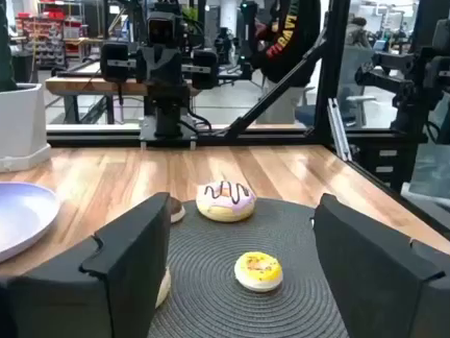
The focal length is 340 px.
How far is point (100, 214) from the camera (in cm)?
47.9
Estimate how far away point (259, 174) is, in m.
0.631
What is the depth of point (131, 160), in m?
0.681
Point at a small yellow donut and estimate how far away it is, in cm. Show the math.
Location: (258, 269)
Opposite edges: (234, 271), (281, 271)
Size in pixels = 281 - 234 = 47 px
True size: about 4.7 cm
Depth = focal length * true size / size in pixels = 340 * 4.7 / 47 = 34.0 cm
